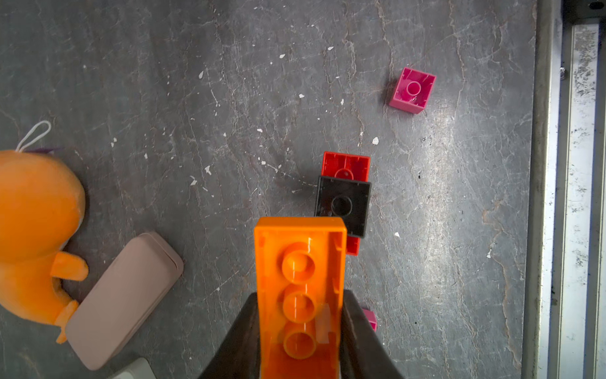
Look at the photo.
**Nearer to camera: the point at [163, 15], or the point at [217, 363]? Answer in JSON.**
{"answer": "point at [217, 363]"}

**Who is nearer to the camera, the point at [177, 137] or the point at [497, 283]? Answer in JSON.**
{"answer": "point at [497, 283]"}

**Nearer to camera: the point at [36, 372], or the point at [486, 6]? Answer in JSON.**
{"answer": "point at [486, 6]"}

**Judging from the image, how far is the point at [497, 283] from the point at [177, 137] (cm)? Answer in JSON.**
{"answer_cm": 38.8}

**Report the depth value at the point at [398, 155]. Answer in cm. Answer in JSON.**
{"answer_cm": 23.9}

**distance from the point at [486, 6] to the point at [217, 363] (cm)? Answer in JSON.**
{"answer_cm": 34.1}

